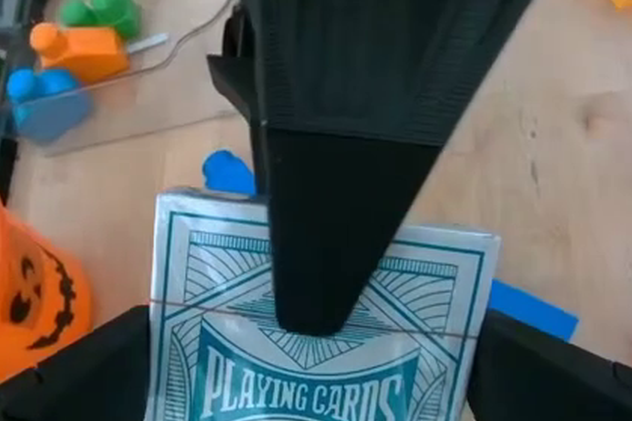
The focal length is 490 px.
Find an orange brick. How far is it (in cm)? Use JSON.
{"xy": [77, 49], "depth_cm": 41.5}
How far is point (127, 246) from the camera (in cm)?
38.8
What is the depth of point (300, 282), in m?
0.084
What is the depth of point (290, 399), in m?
0.098
